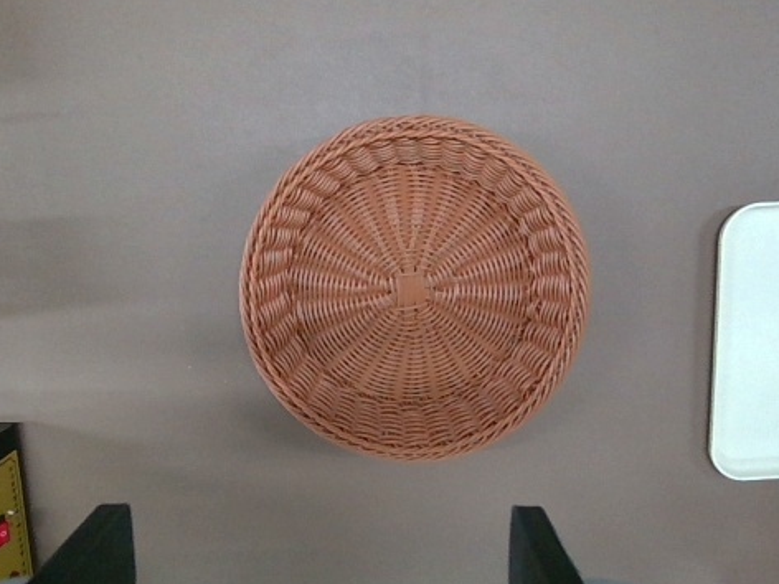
gripper approach distance the basket at (415, 284)	422 millimeters.
hand-cam up/down offset from the gripper's centerline to the basket at (415, 284)	6 millimeters up.
the basket at (415, 284) offset from gripper (L/R)	51 millimeters to the right.
